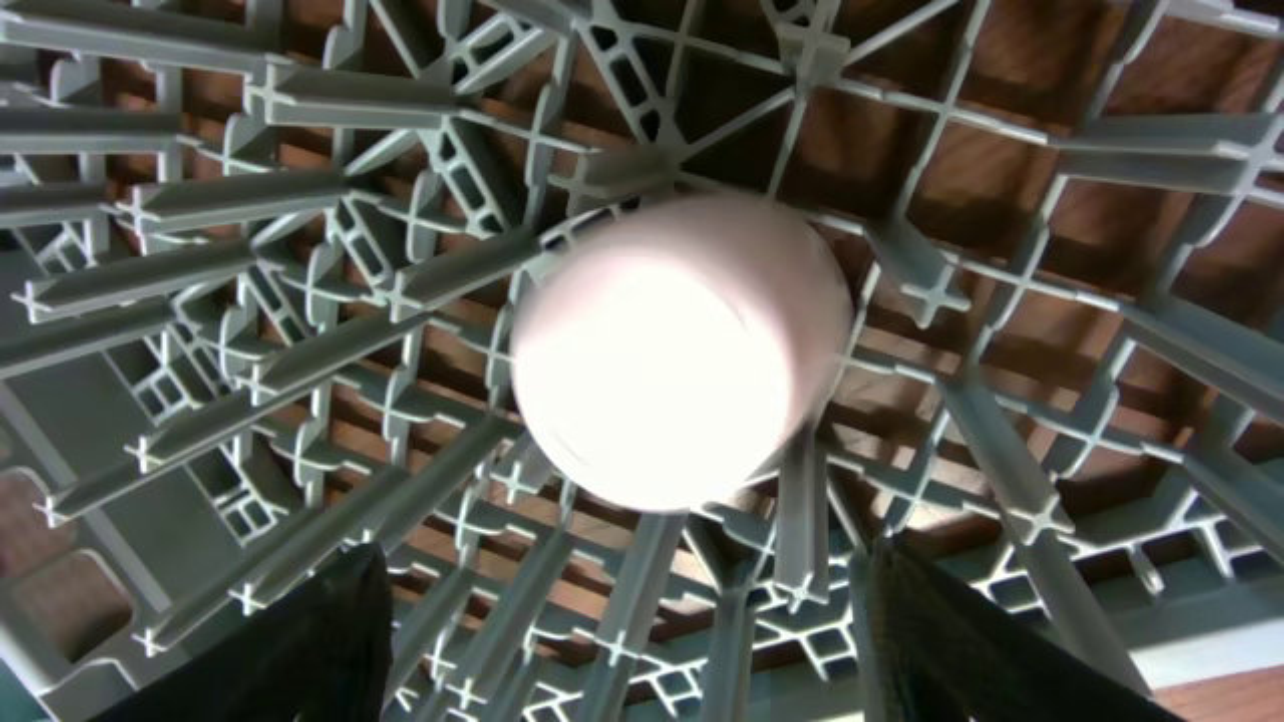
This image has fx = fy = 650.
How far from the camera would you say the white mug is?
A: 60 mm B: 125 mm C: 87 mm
B

